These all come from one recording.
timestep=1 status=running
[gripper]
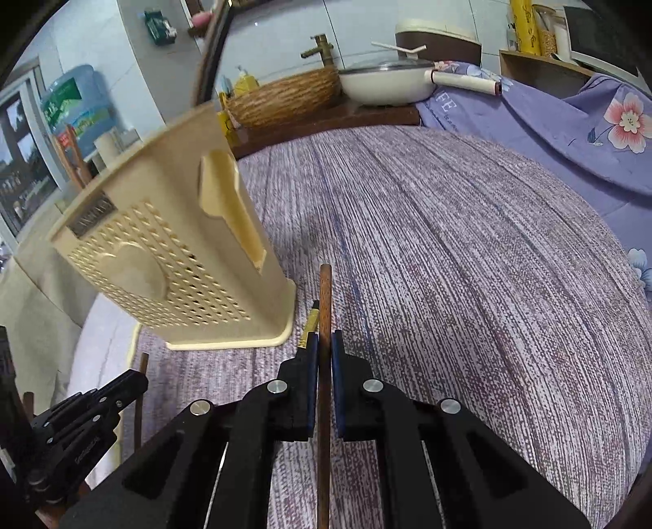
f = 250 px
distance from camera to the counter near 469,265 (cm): 18
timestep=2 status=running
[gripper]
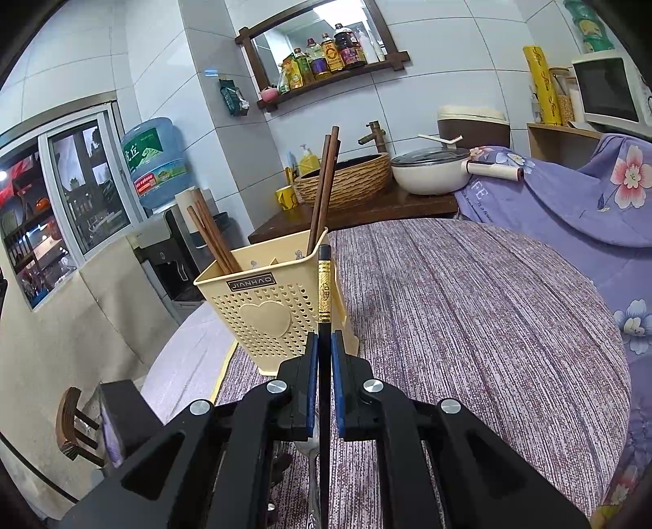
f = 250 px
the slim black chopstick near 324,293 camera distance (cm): 13
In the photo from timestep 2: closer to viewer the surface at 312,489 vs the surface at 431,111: surface at 312,489
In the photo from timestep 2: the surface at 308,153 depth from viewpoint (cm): 113
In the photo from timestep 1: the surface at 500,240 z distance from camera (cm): 18
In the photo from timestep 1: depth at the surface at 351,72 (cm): 49
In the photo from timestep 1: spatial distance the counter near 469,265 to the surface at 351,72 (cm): 61
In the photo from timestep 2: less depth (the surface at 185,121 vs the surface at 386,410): surface at 386,410
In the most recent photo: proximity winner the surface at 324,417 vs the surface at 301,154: surface at 324,417
